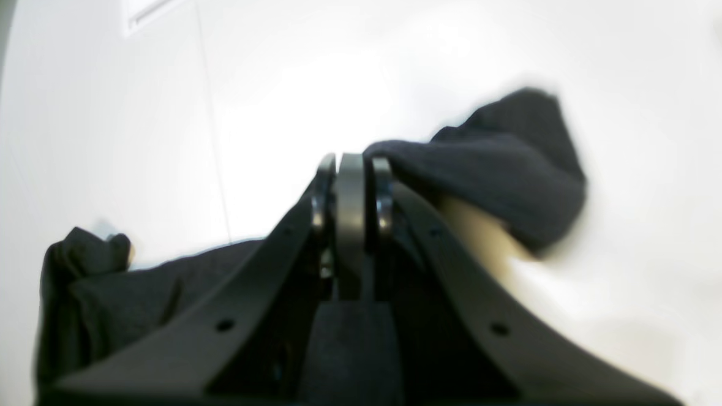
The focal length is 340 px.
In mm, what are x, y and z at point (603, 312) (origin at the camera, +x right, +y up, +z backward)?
(148, -67, -203)

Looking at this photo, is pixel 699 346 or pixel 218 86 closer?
pixel 699 346

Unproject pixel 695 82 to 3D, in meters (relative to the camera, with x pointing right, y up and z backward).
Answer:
(0.215, 0.077, -0.213)

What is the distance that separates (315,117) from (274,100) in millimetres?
54

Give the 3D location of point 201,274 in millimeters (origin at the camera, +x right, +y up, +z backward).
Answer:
(-146, -65, -305)

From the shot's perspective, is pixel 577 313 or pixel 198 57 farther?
pixel 198 57

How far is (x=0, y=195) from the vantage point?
499mm

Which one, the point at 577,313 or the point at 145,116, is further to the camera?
the point at 145,116

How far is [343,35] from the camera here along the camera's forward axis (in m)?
0.326

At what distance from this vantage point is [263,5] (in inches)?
14.66

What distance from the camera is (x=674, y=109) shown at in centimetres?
21.4

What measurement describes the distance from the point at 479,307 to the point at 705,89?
26.3cm

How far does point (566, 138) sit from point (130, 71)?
1.651 feet

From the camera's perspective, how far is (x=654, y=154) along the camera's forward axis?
0.693ft

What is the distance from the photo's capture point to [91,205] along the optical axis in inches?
16.22

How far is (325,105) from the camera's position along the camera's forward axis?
314mm

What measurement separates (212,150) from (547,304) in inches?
13.04

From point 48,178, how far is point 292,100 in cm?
39.2

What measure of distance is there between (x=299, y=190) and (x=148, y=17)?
0.356m

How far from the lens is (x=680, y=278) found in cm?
19.3

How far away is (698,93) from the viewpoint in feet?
0.692
